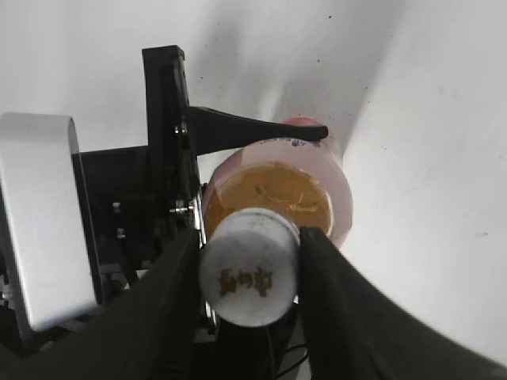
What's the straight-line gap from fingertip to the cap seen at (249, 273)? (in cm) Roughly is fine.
~2 cm.
